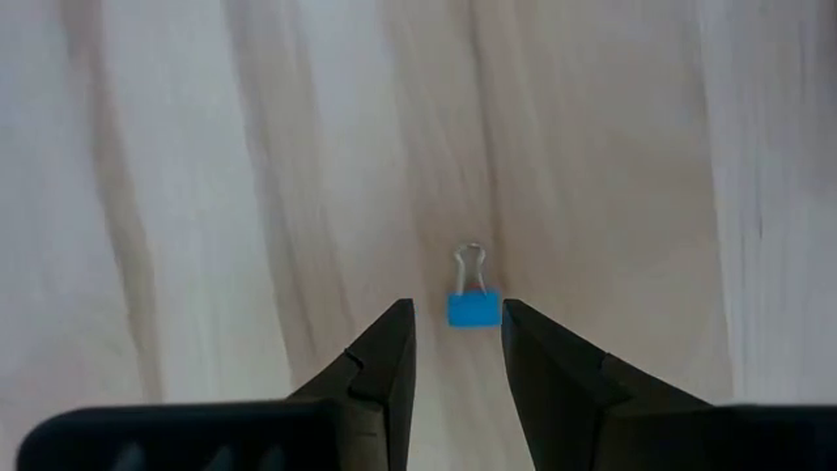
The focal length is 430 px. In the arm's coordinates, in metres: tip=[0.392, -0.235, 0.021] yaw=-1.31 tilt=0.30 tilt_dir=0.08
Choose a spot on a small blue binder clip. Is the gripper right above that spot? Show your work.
Small blue binder clip: pixel (474, 310)
Spot straight below the gripper: (452, 300)
Gap right in the image ≈ 0.006 m
Gap up in the image ≈ -0.004 m
Image right, in the arm's axes = (cos(yaw), sin(yaw)) = (cos(-1.31), sin(-1.31)) = (0.258, -0.966)
Image up, in the arm's axes = (-sin(yaw), cos(yaw)) = (0.966, 0.258)
Move = gap right * image right + gap up * image up = 0.006 * (0.258, -0.966) + (-0.004) * (0.966, 0.258) = (-0.002, -0.007) m
Goal = tip + move = (0.392, -0.235) + (-0.002, -0.007) = (0.390, -0.242) m
Distance to move = sqrt((-0.002)^2 + (-0.007)^2) = 0.007 m
Lined up (within 0.02 m)? 0.007 < 0.02, so yes
